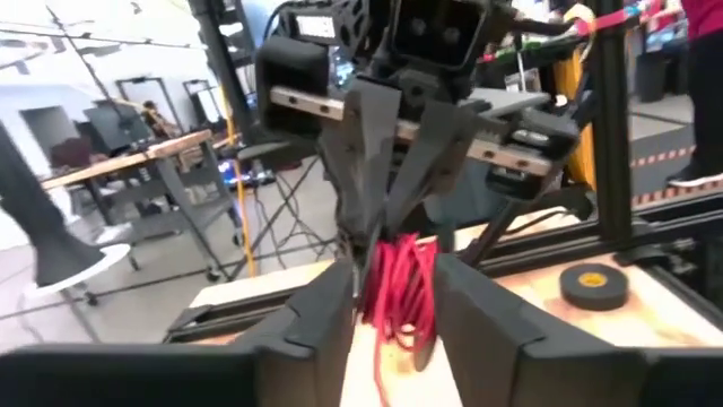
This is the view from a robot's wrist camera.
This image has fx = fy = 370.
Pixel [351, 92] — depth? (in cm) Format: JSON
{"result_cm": 19.9}
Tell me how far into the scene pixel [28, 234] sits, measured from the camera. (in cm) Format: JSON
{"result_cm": 152.1}
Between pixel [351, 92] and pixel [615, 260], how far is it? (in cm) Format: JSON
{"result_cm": 50.4}
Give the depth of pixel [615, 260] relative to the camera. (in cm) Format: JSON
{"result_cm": 51.8}
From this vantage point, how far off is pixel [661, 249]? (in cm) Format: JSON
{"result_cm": 53.4}
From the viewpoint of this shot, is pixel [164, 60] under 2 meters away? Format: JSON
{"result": false}
